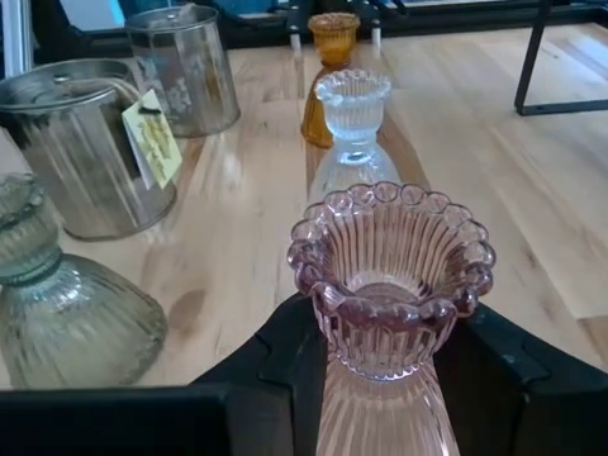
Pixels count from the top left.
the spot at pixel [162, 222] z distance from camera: 29.2cm.
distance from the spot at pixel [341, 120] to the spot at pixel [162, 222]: 15.1cm.
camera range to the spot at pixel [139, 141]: 24.7cm.
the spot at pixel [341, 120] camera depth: 21.2cm.
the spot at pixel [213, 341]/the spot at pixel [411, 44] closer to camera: The spot at pixel [213, 341].
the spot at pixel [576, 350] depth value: 18.0cm.
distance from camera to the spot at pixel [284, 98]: 43.3cm.
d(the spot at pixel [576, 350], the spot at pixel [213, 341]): 17.7cm.
